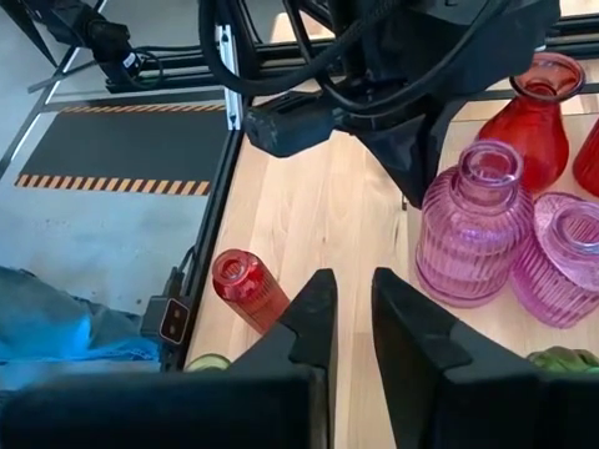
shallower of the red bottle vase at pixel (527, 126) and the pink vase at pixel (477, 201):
The pink vase.
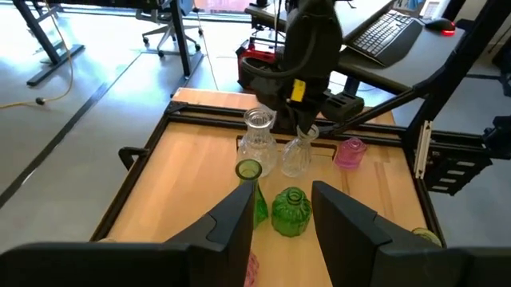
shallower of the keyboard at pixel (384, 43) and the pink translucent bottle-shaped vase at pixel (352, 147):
The pink translucent bottle-shaped vase.
